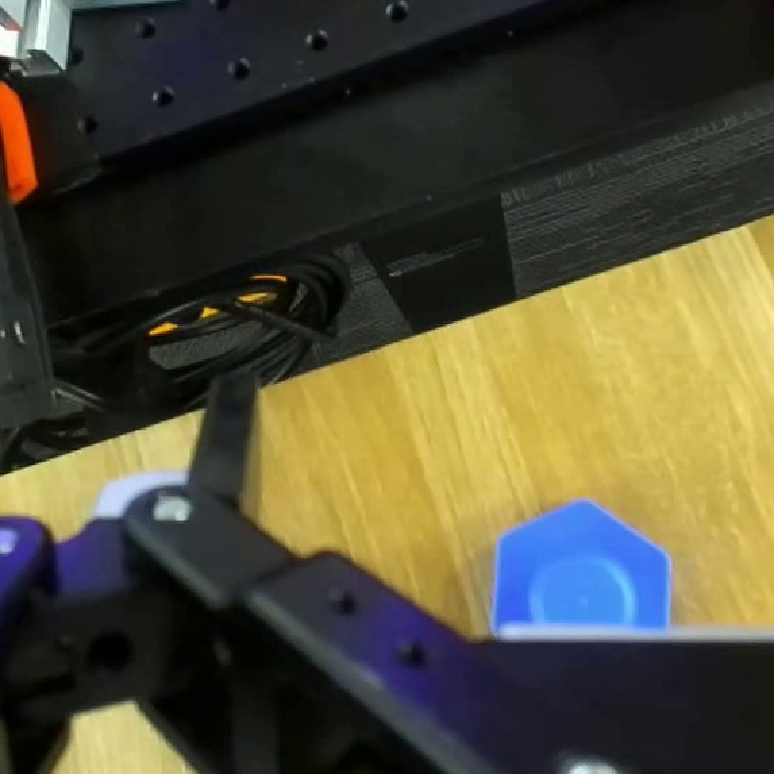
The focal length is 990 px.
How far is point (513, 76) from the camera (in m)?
0.30
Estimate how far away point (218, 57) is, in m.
0.31
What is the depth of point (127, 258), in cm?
31.3
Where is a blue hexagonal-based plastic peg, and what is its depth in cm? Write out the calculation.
Pixel: (581, 569)
Opposite edges: (496, 569), (670, 563)
Size in pixels = sqrt((670 - 496)^2 + (569 - 563)^2) = 174 px
Real size ≈ 4.4 cm
Distance = focal length * real size / size in pixels = 990 * 4.4 / 174 = 25.0 cm
